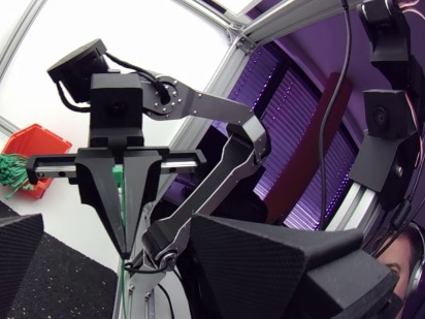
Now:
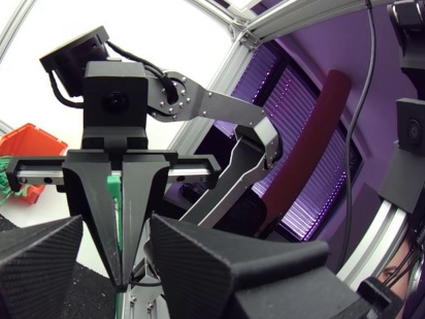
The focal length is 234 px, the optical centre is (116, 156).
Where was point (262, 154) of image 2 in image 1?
[251, 150]
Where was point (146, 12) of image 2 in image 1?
[147, 19]
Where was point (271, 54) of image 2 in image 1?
[273, 57]
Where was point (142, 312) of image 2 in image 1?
[140, 300]
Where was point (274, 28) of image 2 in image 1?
[268, 32]
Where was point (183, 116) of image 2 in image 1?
[175, 115]
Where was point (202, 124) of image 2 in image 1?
[200, 125]
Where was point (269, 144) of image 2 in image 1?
[258, 140]
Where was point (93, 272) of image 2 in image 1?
[94, 261]
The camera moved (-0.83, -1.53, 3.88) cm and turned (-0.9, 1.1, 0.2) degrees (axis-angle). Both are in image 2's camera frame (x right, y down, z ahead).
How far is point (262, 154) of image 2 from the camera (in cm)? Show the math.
Same point in image 1: (251, 150)
Lens distortion: too large to triangulate
Estimated depth: about 34.2 cm
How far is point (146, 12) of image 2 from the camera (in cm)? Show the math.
Same point in image 1: (147, 19)
Lens distortion: too large to triangulate
Estimated depth: about 66.6 cm
